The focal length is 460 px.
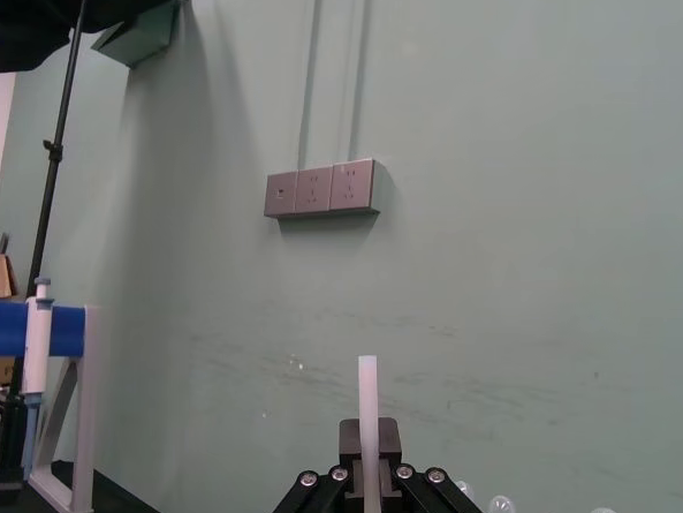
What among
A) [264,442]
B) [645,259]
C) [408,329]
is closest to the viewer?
[645,259]

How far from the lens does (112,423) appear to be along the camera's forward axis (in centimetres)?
124.2

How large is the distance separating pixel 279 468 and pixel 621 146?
0.776 m

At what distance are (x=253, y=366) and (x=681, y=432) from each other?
2.336 feet

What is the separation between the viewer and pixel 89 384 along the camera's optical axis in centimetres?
61.3

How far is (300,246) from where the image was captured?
2.979 feet

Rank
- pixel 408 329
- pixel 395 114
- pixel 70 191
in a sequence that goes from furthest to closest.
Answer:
1. pixel 70 191
2. pixel 395 114
3. pixel 408 329

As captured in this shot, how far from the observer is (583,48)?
636 mm

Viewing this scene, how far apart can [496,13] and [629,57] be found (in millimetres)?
219

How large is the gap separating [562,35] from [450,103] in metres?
0.180

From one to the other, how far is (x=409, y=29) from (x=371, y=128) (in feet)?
0.611

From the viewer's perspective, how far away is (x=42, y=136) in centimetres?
191.5

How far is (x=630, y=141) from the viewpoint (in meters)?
0.583

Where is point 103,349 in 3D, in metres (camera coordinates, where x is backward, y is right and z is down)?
(-1.336, -0.711, 0.279)

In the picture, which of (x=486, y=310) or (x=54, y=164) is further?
(x=54, y=164)

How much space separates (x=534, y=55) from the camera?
2.220 ft

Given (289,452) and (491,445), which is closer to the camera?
(491,445)

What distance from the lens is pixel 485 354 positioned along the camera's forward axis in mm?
652

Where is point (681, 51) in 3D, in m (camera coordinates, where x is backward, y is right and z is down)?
(-0.565, 0.421, -0.254)

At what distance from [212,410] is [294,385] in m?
0.254

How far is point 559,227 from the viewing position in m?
0.619

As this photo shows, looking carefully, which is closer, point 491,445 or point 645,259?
point 645,259

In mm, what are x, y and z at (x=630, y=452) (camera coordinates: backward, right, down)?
(-528, 344, 233)
